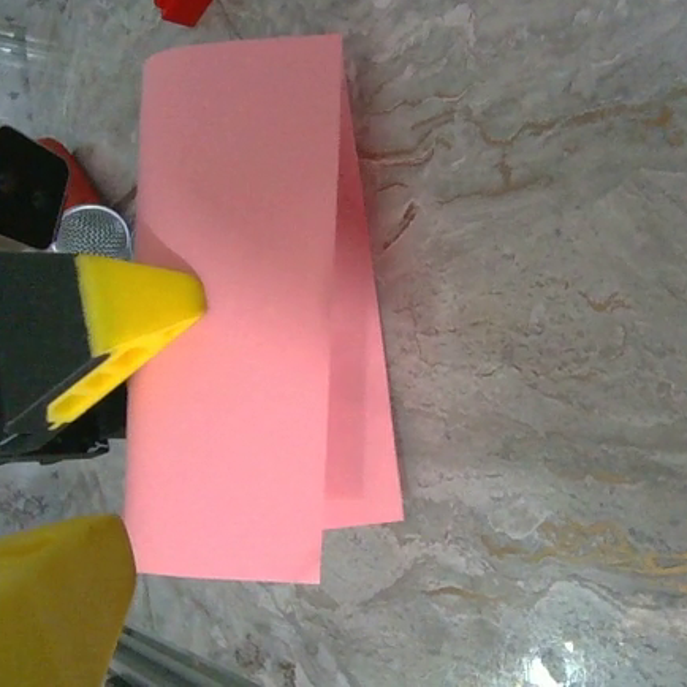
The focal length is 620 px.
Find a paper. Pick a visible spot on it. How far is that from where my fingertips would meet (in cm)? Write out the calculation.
Where the fingertips would meet: pixel (425, 541), depth ~ 9.3 cm
Paper: pixel (263, 440), depth ~ 20.8 cm
Forward = object depth - fingertip depth = 20.8 - 9.3 = 11.5 cm
Right of the fingertips ~ -5.3 cm
Down from the fingertips ~ 0.9 cm
Total distance = sqrt(forward**2 + right**2 + down**2) = sqrt(11.5**2 + (-5.3)**2 + 0.9**2) = 12.7 cm
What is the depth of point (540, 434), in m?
0.184
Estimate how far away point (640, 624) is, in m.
0.161
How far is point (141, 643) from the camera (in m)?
0.469
